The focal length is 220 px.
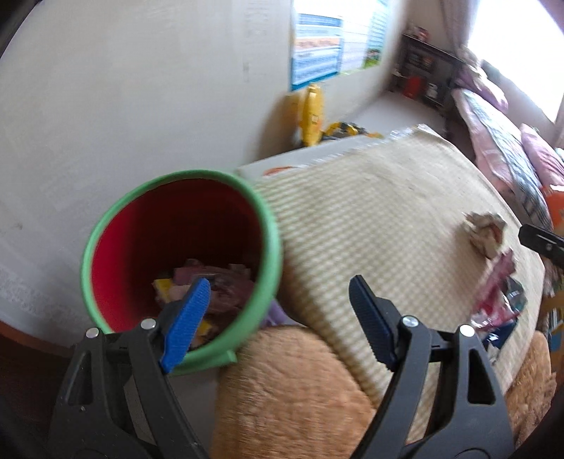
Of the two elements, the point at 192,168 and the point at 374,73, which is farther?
the point at 374,73

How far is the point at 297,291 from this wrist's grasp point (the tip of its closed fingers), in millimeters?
96

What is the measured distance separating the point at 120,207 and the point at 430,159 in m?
0.56

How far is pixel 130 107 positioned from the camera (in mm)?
268

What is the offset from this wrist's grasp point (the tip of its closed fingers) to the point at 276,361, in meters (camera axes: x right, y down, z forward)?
(-0.004, 0.083, 0.027)

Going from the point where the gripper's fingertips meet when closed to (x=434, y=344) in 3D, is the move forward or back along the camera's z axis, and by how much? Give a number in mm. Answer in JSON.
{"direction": "back", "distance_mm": 74}

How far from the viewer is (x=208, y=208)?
0.30m

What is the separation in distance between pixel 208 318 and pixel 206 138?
0.39 metres

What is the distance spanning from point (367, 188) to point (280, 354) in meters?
0.25

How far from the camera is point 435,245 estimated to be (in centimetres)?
24.6

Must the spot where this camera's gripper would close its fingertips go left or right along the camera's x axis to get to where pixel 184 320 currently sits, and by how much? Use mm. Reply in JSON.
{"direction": "left", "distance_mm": 40}

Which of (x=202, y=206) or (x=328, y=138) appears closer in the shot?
(x=202, y=206)

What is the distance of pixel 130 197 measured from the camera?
0.25 m

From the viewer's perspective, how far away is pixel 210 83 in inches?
14.98

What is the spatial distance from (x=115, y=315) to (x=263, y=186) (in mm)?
261

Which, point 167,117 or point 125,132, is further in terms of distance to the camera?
point 167,117

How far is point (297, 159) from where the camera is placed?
0.33m

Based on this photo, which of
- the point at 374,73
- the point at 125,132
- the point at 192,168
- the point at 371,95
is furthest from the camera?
the point at 371,95

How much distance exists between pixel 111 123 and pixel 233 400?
41.5 cm

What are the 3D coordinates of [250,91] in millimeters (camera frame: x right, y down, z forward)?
(-79, -340, 491)

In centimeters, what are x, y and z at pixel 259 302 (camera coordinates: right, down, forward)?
(-1.8, 6.9, 17.7)

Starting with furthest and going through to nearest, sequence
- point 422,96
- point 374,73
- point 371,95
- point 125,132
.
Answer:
point 422,96, point 371,95, point 374,73, point 125,132

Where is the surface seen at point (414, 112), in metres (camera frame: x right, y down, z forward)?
(1.250, -1.019, 1.562)

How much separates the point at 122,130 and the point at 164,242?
8.48 inches

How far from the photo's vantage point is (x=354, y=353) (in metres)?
0.17

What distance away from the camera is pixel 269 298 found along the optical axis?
0.18 m

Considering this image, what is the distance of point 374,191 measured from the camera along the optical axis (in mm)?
297
